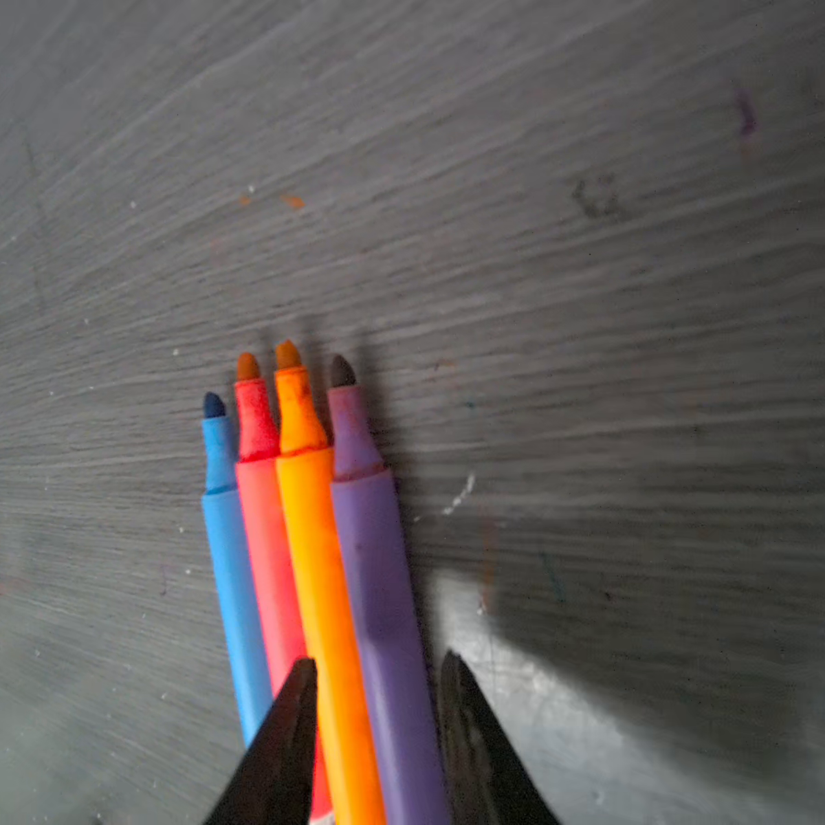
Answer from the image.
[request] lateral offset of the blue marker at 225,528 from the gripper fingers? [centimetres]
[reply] left: 4.2
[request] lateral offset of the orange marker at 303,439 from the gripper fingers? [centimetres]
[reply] left: 1.8
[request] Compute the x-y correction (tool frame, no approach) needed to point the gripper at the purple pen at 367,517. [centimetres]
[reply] left: 0.2 / up: 2.1
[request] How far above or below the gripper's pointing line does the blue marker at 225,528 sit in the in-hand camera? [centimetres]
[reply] up: 0.4
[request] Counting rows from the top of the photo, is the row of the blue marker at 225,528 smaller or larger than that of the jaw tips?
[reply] smaller
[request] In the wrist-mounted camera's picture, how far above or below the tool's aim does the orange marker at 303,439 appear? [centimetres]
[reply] up: 3.3
